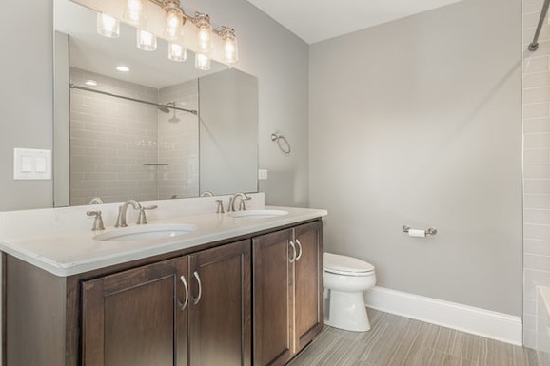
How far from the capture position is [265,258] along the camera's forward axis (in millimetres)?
1573

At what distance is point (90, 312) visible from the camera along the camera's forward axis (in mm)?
898

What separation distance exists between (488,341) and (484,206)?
37.4 inches

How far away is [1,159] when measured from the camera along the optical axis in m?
1.17

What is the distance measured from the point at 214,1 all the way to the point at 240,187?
1323 millimetres

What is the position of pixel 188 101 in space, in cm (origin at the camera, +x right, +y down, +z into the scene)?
(-54, -52, 188)

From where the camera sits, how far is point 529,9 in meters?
2.07

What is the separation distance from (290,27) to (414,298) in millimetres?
2611

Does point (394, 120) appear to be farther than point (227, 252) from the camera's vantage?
Yes

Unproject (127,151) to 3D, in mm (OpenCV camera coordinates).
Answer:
(-780, -167, 1582)

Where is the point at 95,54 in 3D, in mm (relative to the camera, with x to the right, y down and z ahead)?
(-879, -630, 1450)

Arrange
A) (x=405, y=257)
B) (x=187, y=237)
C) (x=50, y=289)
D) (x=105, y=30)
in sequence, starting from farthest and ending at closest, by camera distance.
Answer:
1. (x=405, y=257)
2. (x=105, y=30)
3. (x=187, y=237)
4. (x=50, y=289)

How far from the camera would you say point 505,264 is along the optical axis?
2.20 meters

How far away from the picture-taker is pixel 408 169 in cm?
256

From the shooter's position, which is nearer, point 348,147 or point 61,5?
point 61,5

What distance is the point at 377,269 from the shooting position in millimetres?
2715

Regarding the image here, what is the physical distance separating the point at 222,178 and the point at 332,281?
114 centimetres

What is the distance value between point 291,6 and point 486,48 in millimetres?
1512

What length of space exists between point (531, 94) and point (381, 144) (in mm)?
1054

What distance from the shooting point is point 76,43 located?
1.37 metres

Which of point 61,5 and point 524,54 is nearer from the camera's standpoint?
point 61,5

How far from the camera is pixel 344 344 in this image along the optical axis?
2.11 metres

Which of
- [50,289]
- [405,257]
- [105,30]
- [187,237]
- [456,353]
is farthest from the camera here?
[405,257]
